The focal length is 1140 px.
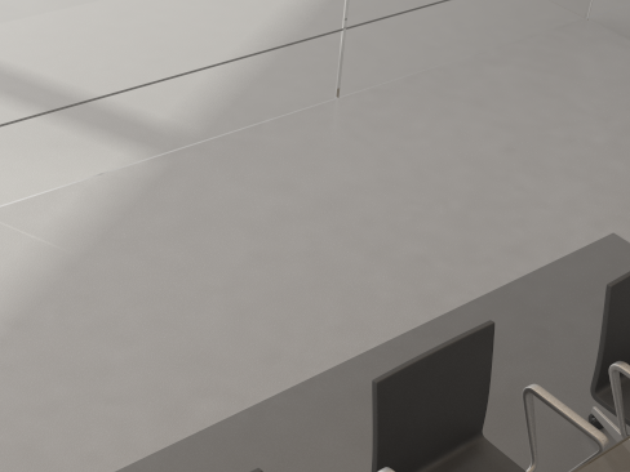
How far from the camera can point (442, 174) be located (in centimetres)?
514

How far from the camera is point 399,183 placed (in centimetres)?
505

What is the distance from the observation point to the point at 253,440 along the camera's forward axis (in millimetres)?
3681

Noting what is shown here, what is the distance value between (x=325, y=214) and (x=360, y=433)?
1295mm

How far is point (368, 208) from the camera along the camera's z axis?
16.0 feet

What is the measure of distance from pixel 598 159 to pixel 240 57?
172 cm

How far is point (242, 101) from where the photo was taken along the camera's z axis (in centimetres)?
524

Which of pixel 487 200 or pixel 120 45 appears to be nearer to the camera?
pixel 120 45

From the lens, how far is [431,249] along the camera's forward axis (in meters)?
4.66

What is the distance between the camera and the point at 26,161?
463 centimetres

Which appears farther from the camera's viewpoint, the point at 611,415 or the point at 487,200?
the point at 487,200

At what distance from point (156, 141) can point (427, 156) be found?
122 centimetres

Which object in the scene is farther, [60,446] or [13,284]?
[13,284]

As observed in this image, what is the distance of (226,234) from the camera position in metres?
4.63

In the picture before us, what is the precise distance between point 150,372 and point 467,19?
9.59 ft

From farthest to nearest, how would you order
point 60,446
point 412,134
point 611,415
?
point 412,134, point 611,415, point 60,446

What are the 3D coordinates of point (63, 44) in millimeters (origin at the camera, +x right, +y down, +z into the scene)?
(-966, -733, 4480)

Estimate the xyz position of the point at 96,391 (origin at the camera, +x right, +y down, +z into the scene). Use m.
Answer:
(-0.74, 0.52, 3.82)

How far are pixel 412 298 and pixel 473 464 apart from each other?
135cm

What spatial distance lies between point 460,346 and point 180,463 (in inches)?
43.6

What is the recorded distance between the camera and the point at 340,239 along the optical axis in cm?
467

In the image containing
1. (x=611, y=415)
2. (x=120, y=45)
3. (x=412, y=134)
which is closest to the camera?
(x=611, y=415)

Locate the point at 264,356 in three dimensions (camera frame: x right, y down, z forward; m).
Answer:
(-0.18, 0.43, 4.03)
